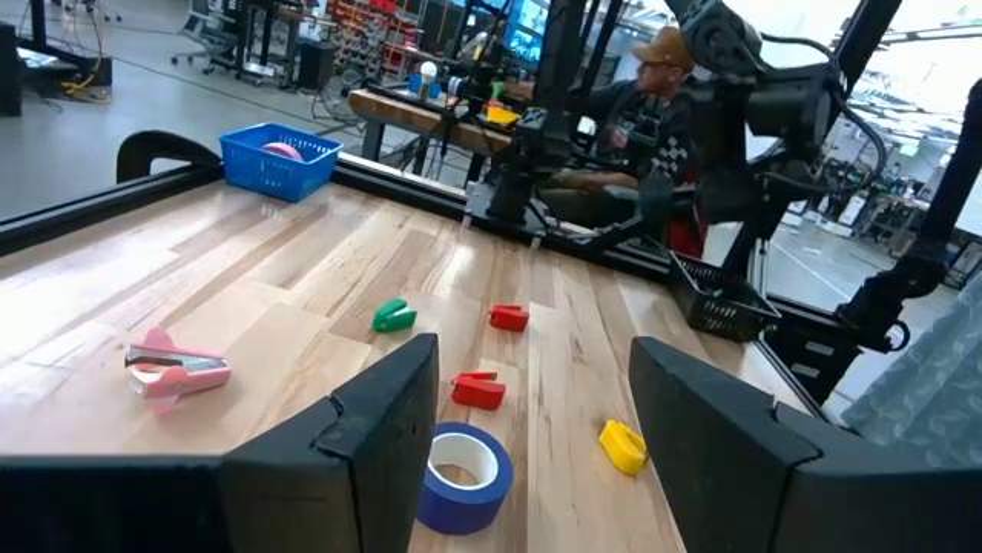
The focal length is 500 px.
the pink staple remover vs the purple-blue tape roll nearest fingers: the purple-blue tape roll
